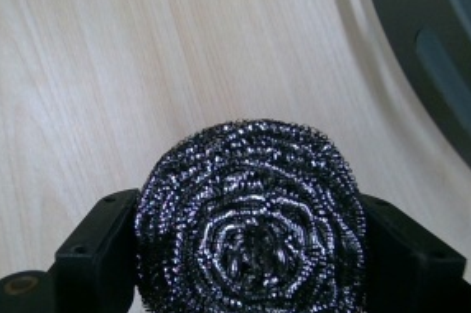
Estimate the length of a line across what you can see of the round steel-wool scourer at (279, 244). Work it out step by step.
True span ≈ 4.3 cm
Opposite edges: (139, 244), (363, 244)
Span in the image = 363 - 139 = 224 px
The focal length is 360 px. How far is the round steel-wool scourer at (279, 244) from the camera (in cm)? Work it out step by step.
Distance = focal length · true span / span in the image = 360 · 4.3 / 224 = 6.9 cm
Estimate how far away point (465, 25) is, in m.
0.117
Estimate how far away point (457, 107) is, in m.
0.137
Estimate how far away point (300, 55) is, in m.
0.158
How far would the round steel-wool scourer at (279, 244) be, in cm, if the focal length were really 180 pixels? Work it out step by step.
Distance = focal length · true span / span in the image = 180 · 4.3 / 224 = 3.5 cm
